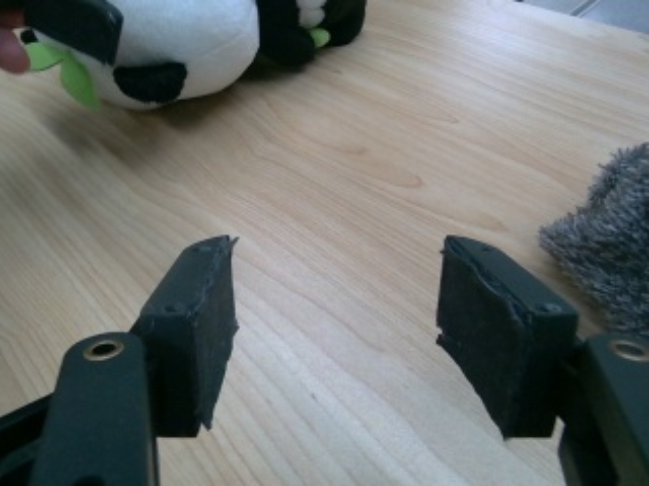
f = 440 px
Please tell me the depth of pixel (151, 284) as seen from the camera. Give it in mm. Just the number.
211
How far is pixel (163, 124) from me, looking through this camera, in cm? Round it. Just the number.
30
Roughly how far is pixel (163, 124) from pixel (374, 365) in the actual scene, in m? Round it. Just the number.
0.22
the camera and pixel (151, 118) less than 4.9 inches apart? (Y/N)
N
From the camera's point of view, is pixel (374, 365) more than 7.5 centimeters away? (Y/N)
Y
